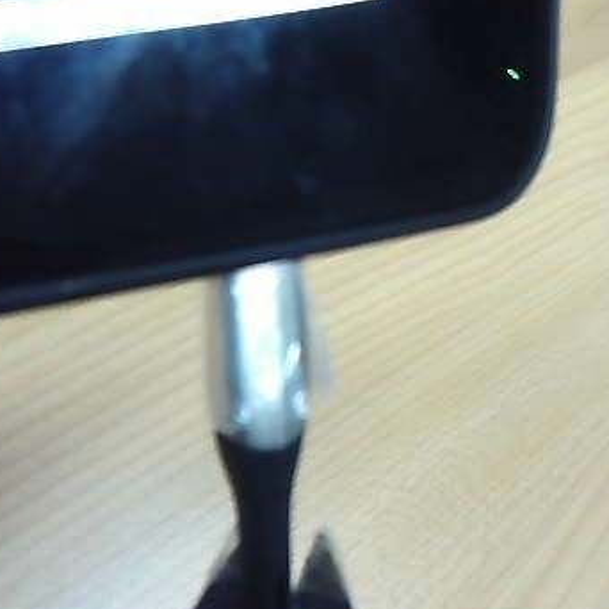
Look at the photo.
In your own frame, how far and which ways do you need to move to touch the black phone? Use a full sentence. -> The hand-frame displacement from the fingertips to the black phone is 0.009 m to the left, 0.061 m up and 0.002 m back.
